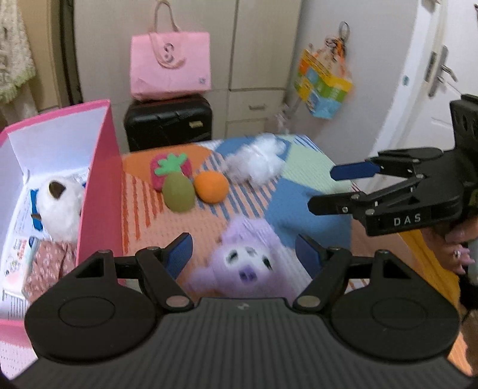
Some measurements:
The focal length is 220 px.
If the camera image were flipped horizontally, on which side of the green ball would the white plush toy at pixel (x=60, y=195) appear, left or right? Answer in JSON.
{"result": "right"}

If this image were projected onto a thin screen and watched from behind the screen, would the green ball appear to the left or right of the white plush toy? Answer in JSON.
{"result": "left"}

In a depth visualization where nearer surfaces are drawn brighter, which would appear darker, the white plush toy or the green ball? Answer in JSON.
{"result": "the green ball"}

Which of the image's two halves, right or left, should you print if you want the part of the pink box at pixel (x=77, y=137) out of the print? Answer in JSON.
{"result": "right"}

